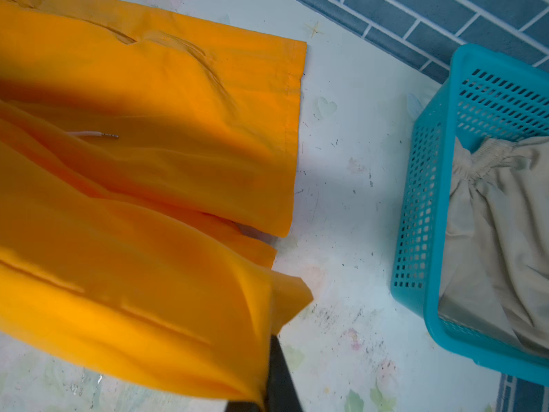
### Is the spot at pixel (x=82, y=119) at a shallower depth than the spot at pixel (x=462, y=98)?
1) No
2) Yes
2) Yes

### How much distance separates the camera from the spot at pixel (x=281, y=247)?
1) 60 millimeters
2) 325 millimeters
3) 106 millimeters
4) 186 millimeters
2) 325 millimeters

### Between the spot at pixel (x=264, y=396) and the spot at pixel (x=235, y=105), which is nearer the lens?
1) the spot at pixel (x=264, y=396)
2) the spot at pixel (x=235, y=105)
1) the spot at pixel (x=264, y=396)

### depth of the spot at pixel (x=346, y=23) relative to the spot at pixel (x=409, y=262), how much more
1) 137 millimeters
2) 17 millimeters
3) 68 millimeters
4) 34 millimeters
1) 137 millimeters

